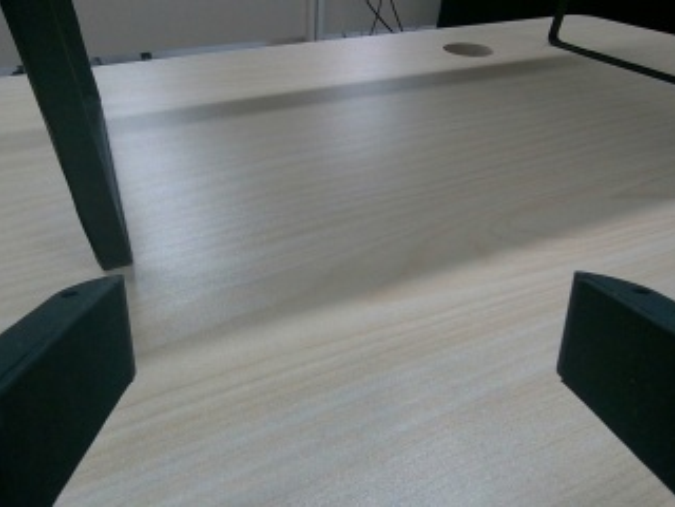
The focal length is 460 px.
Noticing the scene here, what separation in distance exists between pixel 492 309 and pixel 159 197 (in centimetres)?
23.2

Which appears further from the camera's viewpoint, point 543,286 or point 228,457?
point 543,286

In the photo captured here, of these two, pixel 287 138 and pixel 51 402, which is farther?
pixel 287 138

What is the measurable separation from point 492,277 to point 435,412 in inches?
4.12

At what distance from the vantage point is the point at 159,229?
0.949ft

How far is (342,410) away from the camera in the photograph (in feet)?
0.643

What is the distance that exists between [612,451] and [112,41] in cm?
159.5

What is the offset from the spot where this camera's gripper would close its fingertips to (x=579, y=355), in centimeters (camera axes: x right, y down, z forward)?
(4.8, 1.5, -1.4)

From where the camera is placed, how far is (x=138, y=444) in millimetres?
175

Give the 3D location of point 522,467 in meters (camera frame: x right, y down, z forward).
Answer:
(0.071, 0.083, 0.182)

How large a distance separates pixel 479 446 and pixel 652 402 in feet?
0.387

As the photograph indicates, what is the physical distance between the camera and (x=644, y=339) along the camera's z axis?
0.084 m

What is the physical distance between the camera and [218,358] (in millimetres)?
212

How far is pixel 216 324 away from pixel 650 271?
0.258 metres

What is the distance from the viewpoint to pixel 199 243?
280 mm

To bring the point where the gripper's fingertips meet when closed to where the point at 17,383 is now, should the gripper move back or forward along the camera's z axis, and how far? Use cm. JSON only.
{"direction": "back", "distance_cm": 5.6}

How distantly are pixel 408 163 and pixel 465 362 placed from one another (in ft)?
0.678

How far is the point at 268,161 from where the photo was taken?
374 millimetres

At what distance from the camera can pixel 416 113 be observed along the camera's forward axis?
47.0cm

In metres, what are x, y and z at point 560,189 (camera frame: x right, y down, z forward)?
(0.171, -0.050, 0.363)

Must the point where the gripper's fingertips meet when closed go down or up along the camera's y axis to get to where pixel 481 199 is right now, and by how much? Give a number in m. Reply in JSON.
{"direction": "up", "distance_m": 0.047}

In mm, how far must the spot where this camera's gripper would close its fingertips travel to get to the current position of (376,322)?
131

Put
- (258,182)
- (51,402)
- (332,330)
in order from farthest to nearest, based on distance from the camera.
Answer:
1. (258,182)
2. (332,330)
3. (51,402)

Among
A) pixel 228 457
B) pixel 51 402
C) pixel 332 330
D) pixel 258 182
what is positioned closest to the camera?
pixel 51 402

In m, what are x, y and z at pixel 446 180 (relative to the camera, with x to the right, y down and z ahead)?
(0.085, -0.057, 0.366)

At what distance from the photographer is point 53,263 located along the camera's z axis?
0.854 feet

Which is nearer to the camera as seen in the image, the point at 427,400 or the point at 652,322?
the point at 652,322
